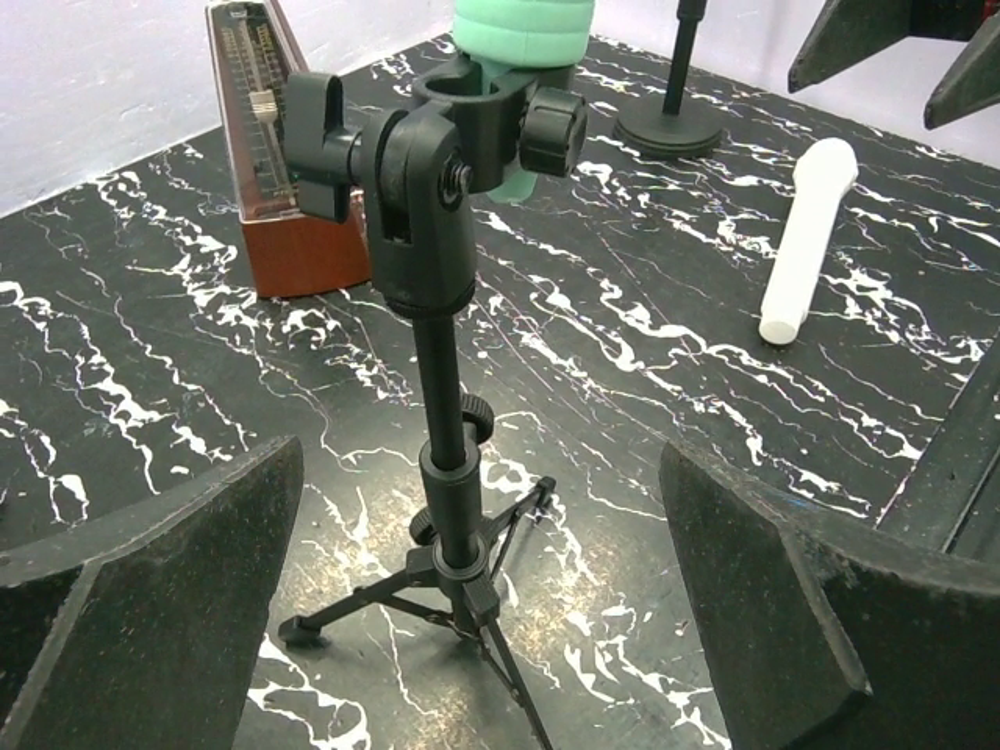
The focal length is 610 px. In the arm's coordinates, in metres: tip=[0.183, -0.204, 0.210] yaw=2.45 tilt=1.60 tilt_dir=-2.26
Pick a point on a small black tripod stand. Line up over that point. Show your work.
Small black tripod stand: at (446, 469)
Going straight down, the gripper lands at: (485, 625)
Error right in the image ≈ -0.011 m
Error up in the image ≈ 0.018 m
Image right, in the arm's axes = (cos(yaw), sin(yaw)) = (cos(2.45), sin(2.45)) = (-0.770, 0.638)
Image up, in the arm's axes = (-sin(yaw), cos(yaw)) = (-0.638, -0.770)
Move = error right * image right + error up * image up = -0.011 * (-0.770, 0.638) + 0.018 * (-0.638, -0.770) = (-0.003, -0.021) m
New position = tip + move = (0.183, -0.204) + (-0.003, -0.021) = (0.180, -0.225) m
Distance to move = sqrt((-0.003)^2 + (-0.021)^2) = 0.021 m
Lined up before the move (within 0.02 m)? 0.021 >= 0.02, so no
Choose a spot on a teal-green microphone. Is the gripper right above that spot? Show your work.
Teal-green microphone: at (524, 24)
Going straight down, the gripper lands at: (485, 625)
Error right in the image ≈ 0.010 m
Error up in the image ≈ 0.057 m
Image right, in the arm's axes = (cos(yaw), sin(yaw)) = (cos(2.45), sin(2.45)) = (-0.770, 0.638)
Image up, in the arm's axes = (-sin(yaw), cos(yaw)) = (-0.638, -0.770)
Move = error right * image right + error up * image up = 0.010 * (-0.770, 0.638) + 0.057 * (-0.638, -0.770) = (-0.044, -0.038) m
New position = tip + move = (0.183, -0.204) + (-0.044, -0.038) = (0.139, -0.242) m
Distance to move = sqrt((-0.044)^2 + (-0.038)^2) = 0.058 m
Lined up (within 0.02 m)? 0.058 >= 0.02, so no
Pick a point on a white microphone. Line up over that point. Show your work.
White microphone: at (805, 235)
Going straight down, the gripper lands at: (485, 625)
Error right in the image ≈ 0.246 m
Error up in the image ≈ 0.309 m
Image right, in the arm's axes = (cos(yaw), sin(yaw)) = (cos(2.45), sin(2.45)) = (-0.770, 0.638)
Image up, in the arm's axes = (-sin(yaw), cos(yaw)) = (-0.638, -0.770)
Move = error right * image right + error up * image up = 0.246 * (-0.770, 0.638) + 0.309 * (-0.638, -0.770) = (-0.387, -0.081) m
New position = tip + move = (0.183, -0.204) + (-0.387, -0.081) = (-0.204, -0.285) m
Distance to move = sqrt((-0.387)^2 + (-0.081)^2) = 0.395 m
Lined up before the move (within 0.02 m)? 0.395 >= 0.02, so no
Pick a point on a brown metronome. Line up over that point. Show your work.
Brown metronome: at (274, 172)
Going straight down, the gripper lands at: (485, 625)
Error right in the image ≈ -0.149 m
Error up in the image ≈ 0.307 m
Image right, in the arm's axes = (cos(yaw), sin(yaw)) = (cos(2.45), sin(2.45)) = (-0.770, 0.638)
Image up, in the arm's axes = (-sin(yaw), cos(yaw)) = (-0.638, -0.770)
Move = error right * image right + error up * image up = -0.149 * (-0.770, 0.638) + 0.307 * (-0.638, -0.770) = (-0.081, -0.331) m
New position = tip + move = (0.183, -0.204) + (-0.081, -0.331) = (0.102, -0.535) m
Distance to move = sqrt((-0.081)^2 + (-0.331)^2) = 0.341 m
Lined up before the move (within 0.02 m)? 0.341 >= 0.02, so no
